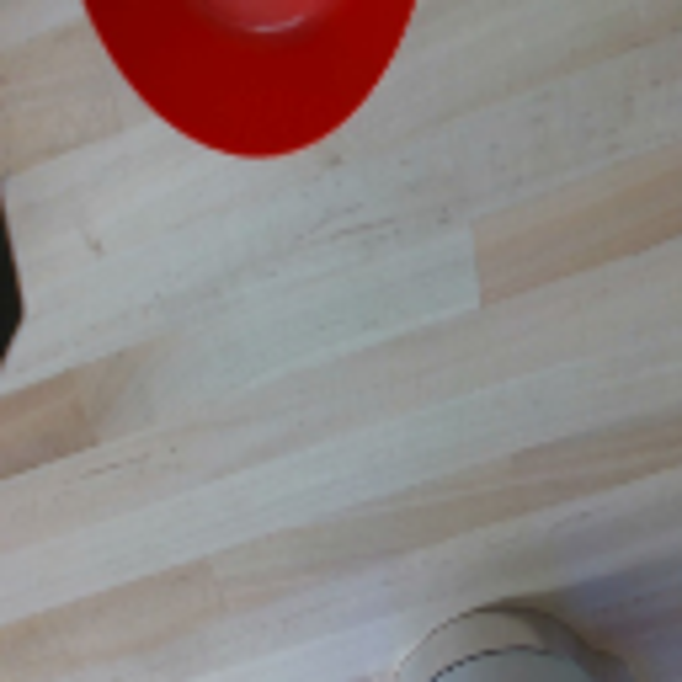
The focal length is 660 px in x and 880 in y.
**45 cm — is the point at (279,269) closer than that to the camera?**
Yes.

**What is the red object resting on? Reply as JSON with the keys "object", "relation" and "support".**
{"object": "red object", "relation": "on", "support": "pale wooden surface"}

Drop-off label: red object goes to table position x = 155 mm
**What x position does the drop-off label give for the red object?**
The label gives an x position of 155 mm.

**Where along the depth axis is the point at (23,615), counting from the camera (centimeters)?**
37.2

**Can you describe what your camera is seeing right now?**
I'm looking at a pale wooden surface made of joined strips, with a smooth, rounded red object cut off by the top edge. A pale, rounded object with a dark curved line is partly visible at the bottom right, and a bit of something dark shows at the left edge. Most of the surface between them is empty.

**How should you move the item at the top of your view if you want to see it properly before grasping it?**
Shift the camera toward it first.

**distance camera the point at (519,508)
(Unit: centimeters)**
34.8

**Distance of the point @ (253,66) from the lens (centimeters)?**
24.2

